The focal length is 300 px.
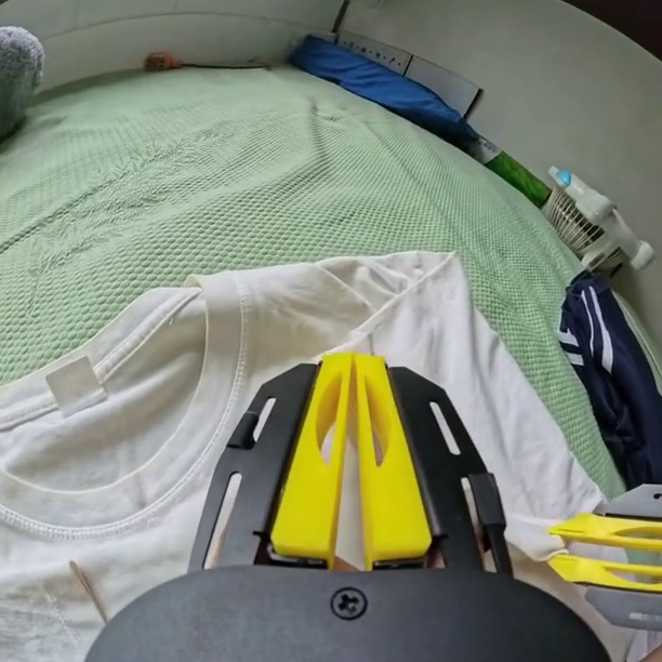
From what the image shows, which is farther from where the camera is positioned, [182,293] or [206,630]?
[182,293]

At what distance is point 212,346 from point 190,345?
0.016 m

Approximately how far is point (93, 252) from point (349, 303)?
26.4cm

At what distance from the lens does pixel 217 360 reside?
213 mm

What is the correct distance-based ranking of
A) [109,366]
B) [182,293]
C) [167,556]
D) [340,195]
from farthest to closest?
1. [340,195]
2. [182,293]
3. [109,366]
4. [167,556]

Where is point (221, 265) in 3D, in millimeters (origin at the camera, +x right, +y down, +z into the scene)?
(-101, -61, 271)

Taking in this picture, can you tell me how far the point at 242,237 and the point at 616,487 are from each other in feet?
1.831

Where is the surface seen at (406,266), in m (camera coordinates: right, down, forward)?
(0.079, -0.070, 0.318)

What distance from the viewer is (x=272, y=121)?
56.9 centimetres

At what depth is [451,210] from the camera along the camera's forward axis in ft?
1.707

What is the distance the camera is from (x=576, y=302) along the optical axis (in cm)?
37.4

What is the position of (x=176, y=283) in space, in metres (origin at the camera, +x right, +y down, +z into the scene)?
(-0.131, -0.043, 0.245)

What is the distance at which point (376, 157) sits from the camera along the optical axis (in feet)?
1.827

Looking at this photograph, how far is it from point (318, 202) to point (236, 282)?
21.0cm

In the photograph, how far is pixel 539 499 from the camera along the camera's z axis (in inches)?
8.04

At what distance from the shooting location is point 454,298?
0.941 feet

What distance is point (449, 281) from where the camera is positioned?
0.953ft

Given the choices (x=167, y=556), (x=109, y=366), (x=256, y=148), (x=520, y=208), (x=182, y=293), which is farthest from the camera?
(x=520, y=208)

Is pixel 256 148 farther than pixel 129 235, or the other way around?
pixel 256 148

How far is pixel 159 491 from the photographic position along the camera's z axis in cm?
16.0

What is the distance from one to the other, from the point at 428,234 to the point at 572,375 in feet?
0.941

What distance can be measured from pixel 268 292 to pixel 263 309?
15 millimetres

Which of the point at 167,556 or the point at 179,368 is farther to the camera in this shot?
the point at 179,368
